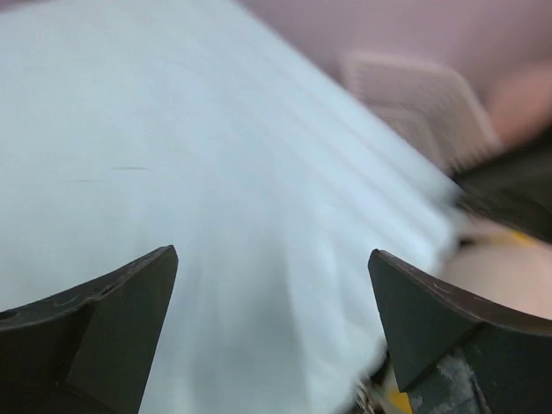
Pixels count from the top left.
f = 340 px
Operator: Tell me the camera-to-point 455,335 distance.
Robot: 8.1 cm
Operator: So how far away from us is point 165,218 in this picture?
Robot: 22.0 cm
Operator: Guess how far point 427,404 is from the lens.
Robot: 9.4 cm
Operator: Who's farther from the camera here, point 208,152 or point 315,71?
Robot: point 315,71
